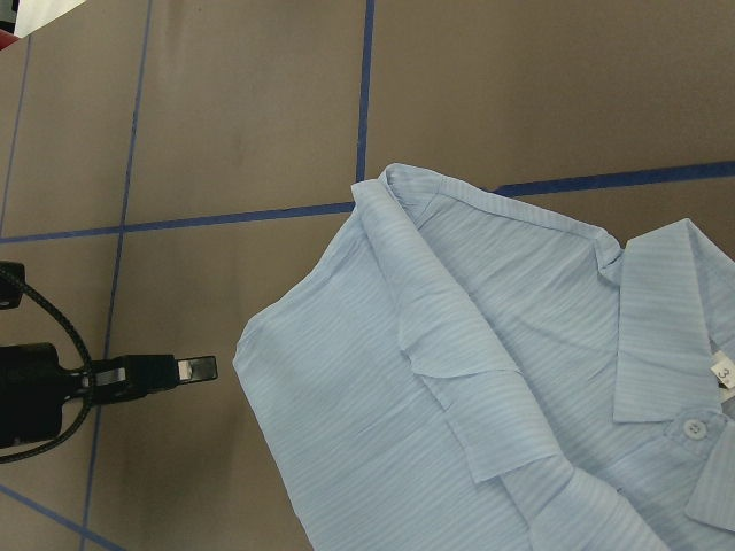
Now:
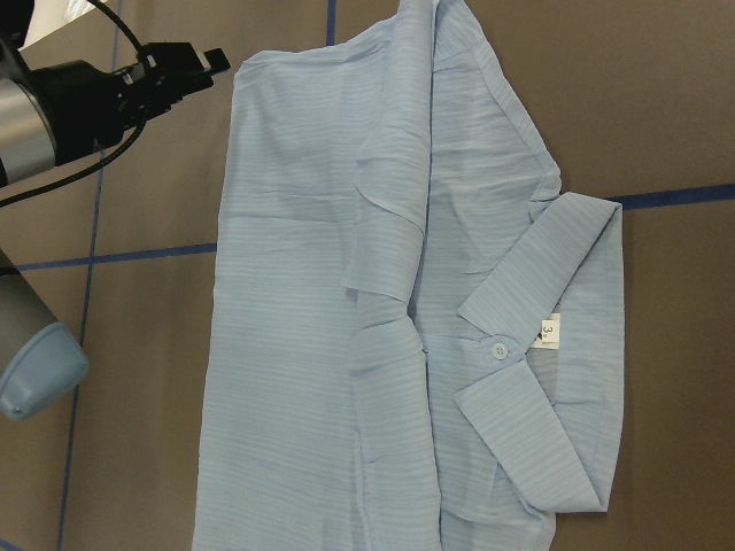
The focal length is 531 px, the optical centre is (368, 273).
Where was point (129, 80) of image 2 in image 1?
moved
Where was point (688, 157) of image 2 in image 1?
out of view
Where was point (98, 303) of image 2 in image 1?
[128, 271]
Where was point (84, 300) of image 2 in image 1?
[114, 268]
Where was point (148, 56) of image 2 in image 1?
moved
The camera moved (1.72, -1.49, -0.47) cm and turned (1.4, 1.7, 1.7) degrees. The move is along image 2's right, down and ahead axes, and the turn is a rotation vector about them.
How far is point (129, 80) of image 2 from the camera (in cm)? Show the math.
Match in image 1: it moved, so can't triangulate
Estimated depth: about 41.4 cm
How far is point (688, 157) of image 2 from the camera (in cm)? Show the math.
Match in image 1: out of view, so can't triangulate
Estimated depth: about 34.5 cm
